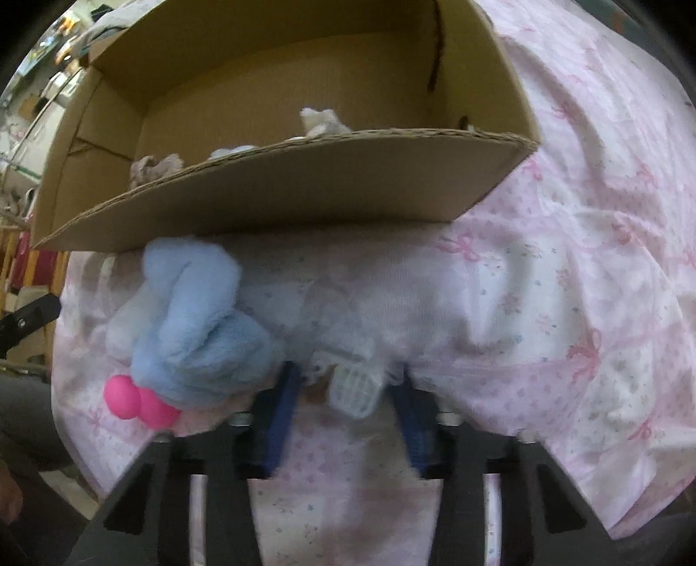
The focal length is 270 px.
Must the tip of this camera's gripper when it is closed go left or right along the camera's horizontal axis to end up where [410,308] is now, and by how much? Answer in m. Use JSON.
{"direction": "right", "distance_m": 0.027}

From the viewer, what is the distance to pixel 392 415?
4.42 inches

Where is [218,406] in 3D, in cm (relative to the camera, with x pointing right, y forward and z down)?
(-7.0, 12.8, 5.7)

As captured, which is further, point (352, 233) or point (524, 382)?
point (352, 233)

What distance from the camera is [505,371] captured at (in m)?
0.096

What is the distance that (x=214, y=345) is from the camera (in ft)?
0.283

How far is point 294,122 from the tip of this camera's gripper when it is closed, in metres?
0.161

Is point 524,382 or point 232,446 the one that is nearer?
point 232,446

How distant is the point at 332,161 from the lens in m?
0.061

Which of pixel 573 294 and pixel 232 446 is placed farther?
pixel 573 294

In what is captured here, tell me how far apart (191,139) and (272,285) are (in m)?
0.160

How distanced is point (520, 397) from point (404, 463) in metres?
0.060

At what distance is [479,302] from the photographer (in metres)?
0.107

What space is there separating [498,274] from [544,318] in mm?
31

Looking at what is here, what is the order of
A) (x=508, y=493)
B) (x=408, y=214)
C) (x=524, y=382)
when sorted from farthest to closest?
1. (x=408, y=214)
2. (x=524, y=382)
3. (x=508, y=493)

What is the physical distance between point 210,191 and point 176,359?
0.190 feet

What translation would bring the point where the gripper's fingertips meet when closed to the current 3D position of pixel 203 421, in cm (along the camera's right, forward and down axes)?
(-8.5, 0.1, 3.4)

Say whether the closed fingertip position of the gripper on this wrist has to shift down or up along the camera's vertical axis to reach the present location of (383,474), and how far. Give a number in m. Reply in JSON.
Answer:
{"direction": "down", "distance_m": 0.044}

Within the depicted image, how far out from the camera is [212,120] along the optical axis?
0.159 metres

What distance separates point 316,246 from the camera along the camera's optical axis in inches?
5.09

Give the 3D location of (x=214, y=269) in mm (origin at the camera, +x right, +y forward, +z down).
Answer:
(-47, 87, -12)

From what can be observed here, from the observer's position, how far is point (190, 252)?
88 millimetres

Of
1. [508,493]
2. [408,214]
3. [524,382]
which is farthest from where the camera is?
[408,214]

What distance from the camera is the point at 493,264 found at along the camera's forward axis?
0.114 m

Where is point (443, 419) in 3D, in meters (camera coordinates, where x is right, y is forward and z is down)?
(0.031, 0.075, 0.037)

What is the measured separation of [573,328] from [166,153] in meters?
0.309

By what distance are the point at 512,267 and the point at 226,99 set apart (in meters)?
0.238
